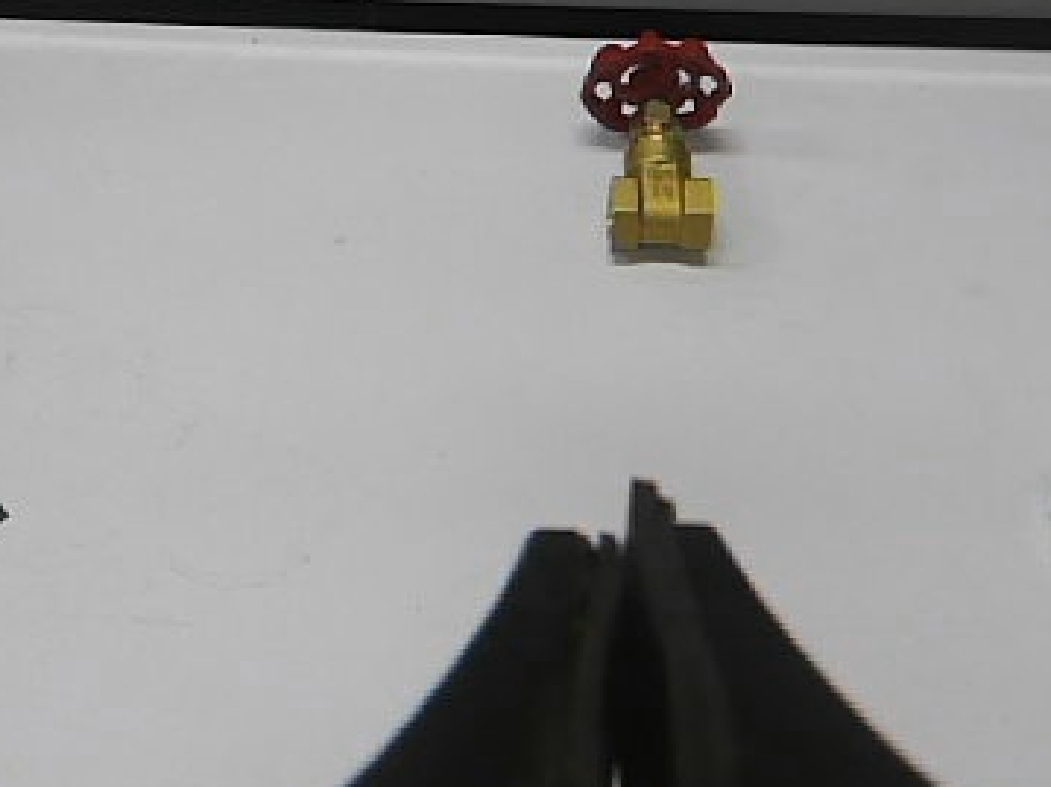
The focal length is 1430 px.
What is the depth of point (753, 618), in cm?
10.4
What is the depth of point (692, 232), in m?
0.471
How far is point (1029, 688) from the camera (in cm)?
37.8
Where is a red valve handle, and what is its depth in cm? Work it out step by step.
Location: (651, 71)
Edges: (583, 83), (726, 78)
Apparent size = √((726 - 583)² + (83 - 78)²) = 143 px
True size ≈ 5.0 cm
Depth = focal length × true size / apparent size = 1430 × 5.0 / 143 = 50.0 cm
